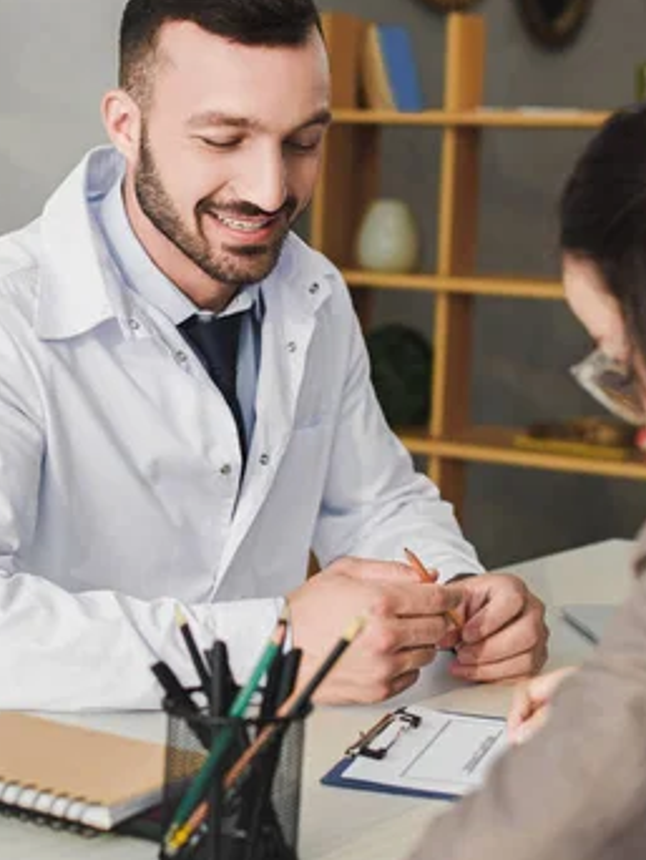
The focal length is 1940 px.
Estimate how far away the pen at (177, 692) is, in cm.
121.2
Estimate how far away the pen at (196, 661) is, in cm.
123.5
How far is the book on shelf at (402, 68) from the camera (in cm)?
430.5
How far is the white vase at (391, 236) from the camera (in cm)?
431.6
